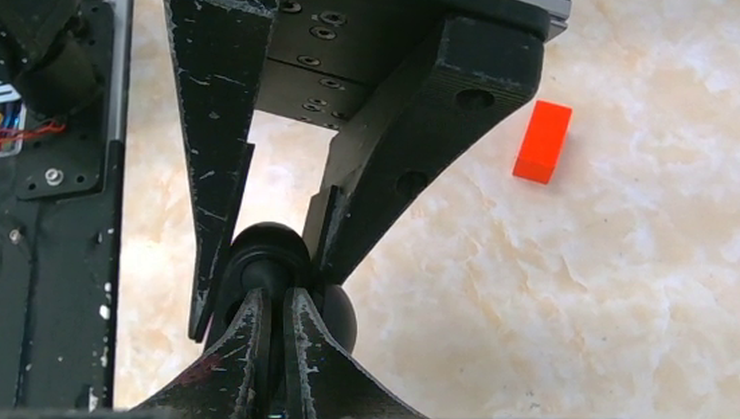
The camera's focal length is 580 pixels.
How far is it from the point at (316, 42) over to the point at (658, 273)? Answer in m. Roughly is fine. Tell me briefly. Best guess: 0.33 metres.
Distance of the point at (690, 153) from camera < 0.76 metres? (yes/no) yes
please estimate depth for the point at (658, 273)
Answer in m. Roughly is fine. Tell me briefly. It's roughly 0.39 metres from the lens.
Which sits closer to the camera, the point at (488, 300) or the point at (325, 220), in this frame? Tell me briefly. The nearer one is the point at (325, 220).
For the point at (316, 42) and the point at (678, 332), whose distance to the camera is larger? Tell me briefly. The point at (678, 332) is farther.
If I'm looking through this camera, how far away is the point at (478, 6)? Answer in m. Roughly is fine. Tell me briefly. Maybe 0.11 metres.
How long would a straight line from the point at (325, 220) to the point at (488, 300) be? Answer in m. Roughly is fine. Tell me briefly. Around 0.25 metres, point to point.
